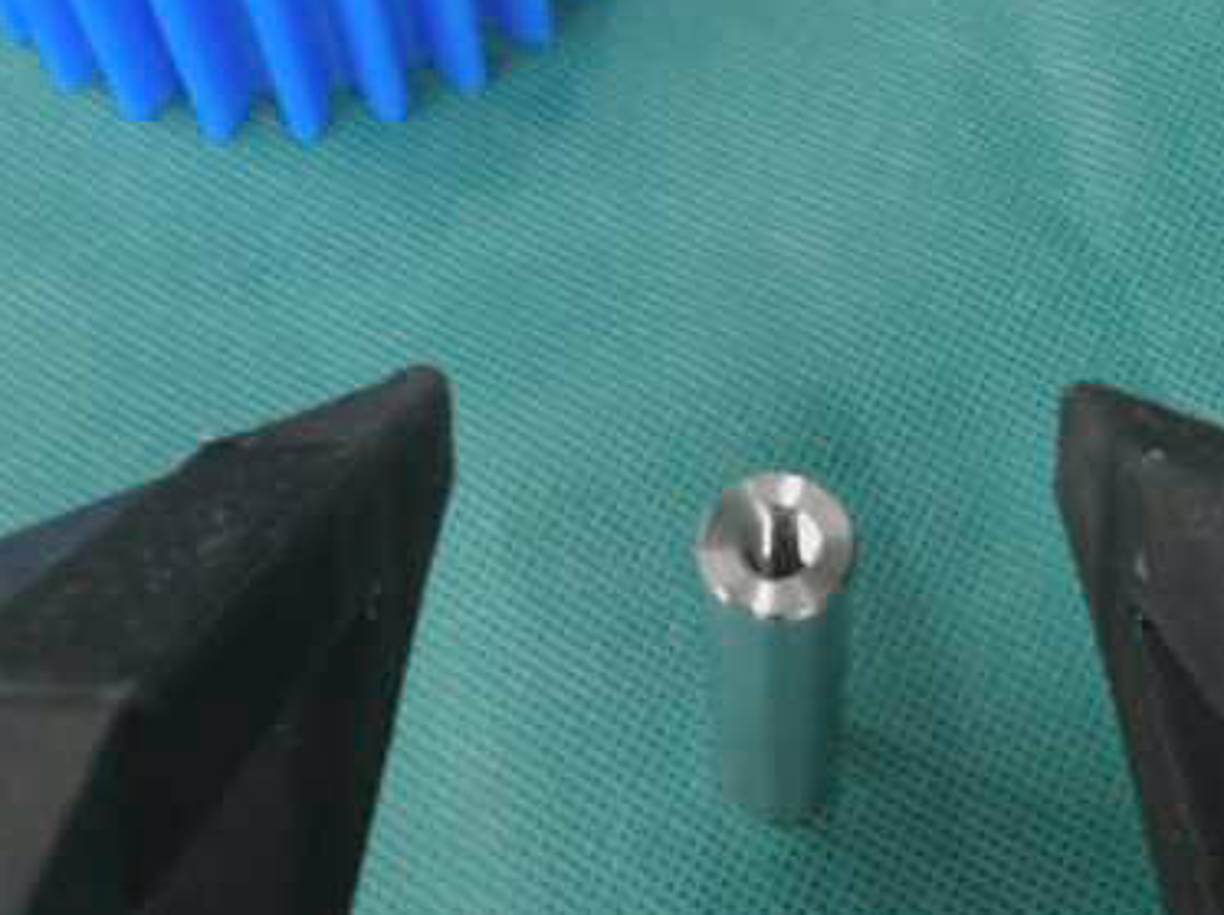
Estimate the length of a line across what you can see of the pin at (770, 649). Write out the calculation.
Actual span ≈ 1.0 cm
Edge pixels: (717, 649), (848, 649)
Span in the image = 848 − 717 = 131 px
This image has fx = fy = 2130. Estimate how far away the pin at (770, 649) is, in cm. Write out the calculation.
Distance from the camera = focal length × actual span ÷ span in the image = 2130 × 1.0 ÷ 131 = 16.3 cm
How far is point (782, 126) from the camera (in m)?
0.236
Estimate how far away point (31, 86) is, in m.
0.239
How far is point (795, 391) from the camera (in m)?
0.219
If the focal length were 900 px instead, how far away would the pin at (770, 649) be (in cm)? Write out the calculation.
Distance from the camera = focal length × actual span ÷ span in the image = 900 × 1.0 ÷ 131 = 6.9 cm
